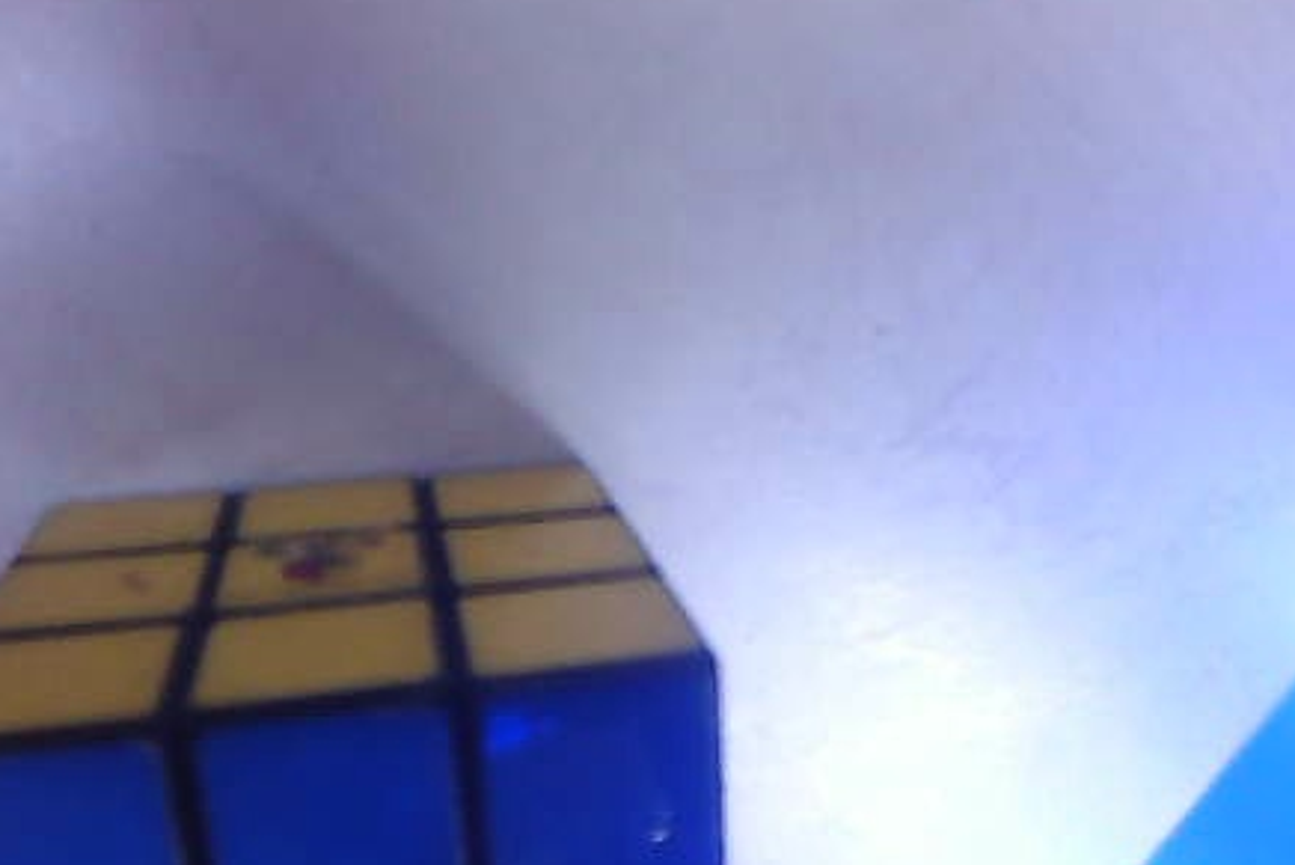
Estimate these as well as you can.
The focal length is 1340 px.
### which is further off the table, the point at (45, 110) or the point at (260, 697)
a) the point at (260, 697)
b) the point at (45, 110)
a

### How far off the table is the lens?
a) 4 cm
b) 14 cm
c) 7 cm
b

